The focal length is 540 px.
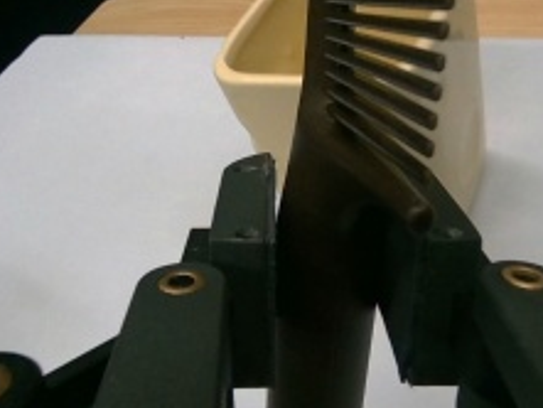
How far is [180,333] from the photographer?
0.217ft

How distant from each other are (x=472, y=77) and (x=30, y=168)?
32.9 cm

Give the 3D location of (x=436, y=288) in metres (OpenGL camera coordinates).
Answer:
(0.024, -0.012, -0.077)

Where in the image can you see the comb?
(379,74)

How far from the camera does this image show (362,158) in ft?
0.278

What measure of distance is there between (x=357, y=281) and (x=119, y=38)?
1.494ft

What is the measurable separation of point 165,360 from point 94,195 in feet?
1.042

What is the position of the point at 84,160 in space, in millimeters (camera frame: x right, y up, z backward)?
(-134, 31, -388)

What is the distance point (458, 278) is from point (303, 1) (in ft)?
0.613

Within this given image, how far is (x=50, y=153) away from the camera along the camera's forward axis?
41.0cm

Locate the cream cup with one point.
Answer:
(256, 74)

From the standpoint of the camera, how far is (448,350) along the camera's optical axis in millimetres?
81

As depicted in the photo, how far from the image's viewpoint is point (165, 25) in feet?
1.699

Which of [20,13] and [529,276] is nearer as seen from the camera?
[529,276]

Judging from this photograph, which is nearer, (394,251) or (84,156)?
(394,251)

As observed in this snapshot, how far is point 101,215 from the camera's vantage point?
34.4 cm

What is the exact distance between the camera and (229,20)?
48.1 centimetres

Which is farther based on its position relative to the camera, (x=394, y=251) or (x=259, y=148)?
(x=259, y=148)

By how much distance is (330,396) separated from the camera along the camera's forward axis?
10.0 centimetres
